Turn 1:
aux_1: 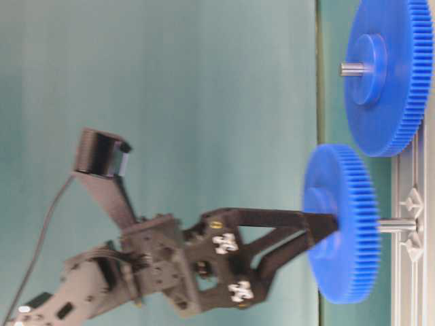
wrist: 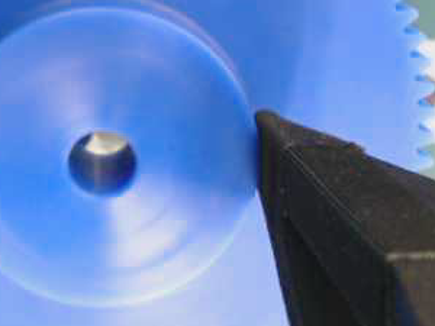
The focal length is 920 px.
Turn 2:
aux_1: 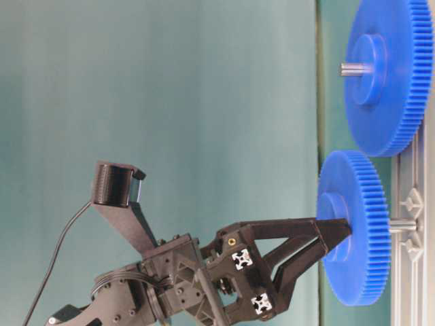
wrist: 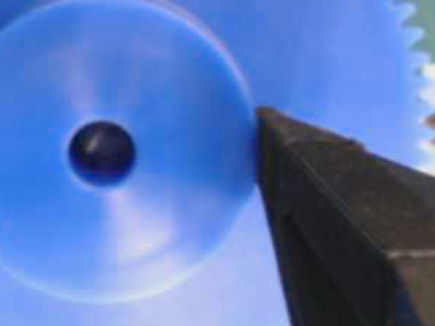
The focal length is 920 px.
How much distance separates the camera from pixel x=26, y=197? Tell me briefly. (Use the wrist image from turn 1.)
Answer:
Estimated at 15.6 centimeters.
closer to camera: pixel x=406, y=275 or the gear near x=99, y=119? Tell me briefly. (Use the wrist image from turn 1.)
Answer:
It's pixel x=406, y=275.
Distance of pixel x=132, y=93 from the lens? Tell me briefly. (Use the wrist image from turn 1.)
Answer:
15.2 centimeters or so.
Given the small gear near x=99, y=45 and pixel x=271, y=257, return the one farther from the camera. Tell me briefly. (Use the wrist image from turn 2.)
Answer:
Farther: pixel x=271, y=257
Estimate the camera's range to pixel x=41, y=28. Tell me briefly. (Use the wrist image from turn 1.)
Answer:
It's 14.6 centimeters away.
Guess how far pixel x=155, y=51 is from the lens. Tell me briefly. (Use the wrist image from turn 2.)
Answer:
Depth: 15.0 centimeters.
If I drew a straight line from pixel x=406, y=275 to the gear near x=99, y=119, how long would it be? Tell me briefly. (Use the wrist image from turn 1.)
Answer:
Roughly 6.8 centimeters.
